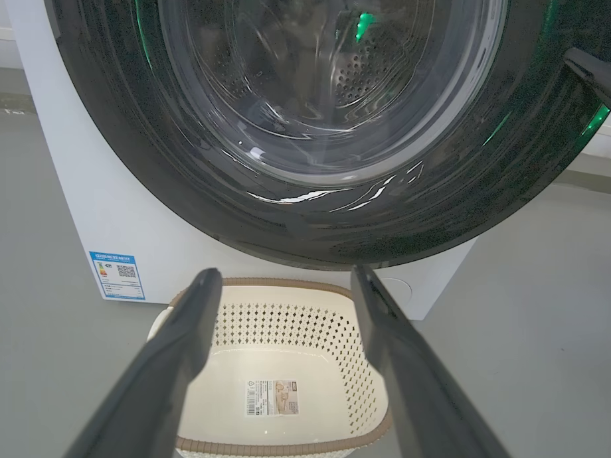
- What distance is point [556, 334] from the camera at in centimetres?
- Roughly 65.1 cm.
- How far is point [156, 78] from me, looking through this camera in centimetres?
- Roughly 30.8 cm from the viewpoint.
- What's the 3D distance point [442, 23] to point [556, 334] in centimetres?
- It comes to 64.7 cm.
- Need depth of point [442, 23] from the camera. Give it in centimetres.
- Somewhere near 31.5 cm.
- Does the camera see point [604, 296] from a shorter distance than point [375, 50]? Answer yes or no.
- No
- Compute the depth of point [257, 146] in camera coordinates. Give it in centimetres.
- Approximately 38.8 cm.
- If I drew a straight line from point [604, 296] to point [257, 146], how long would it be in centimetres?
- 89.9 cm or so.
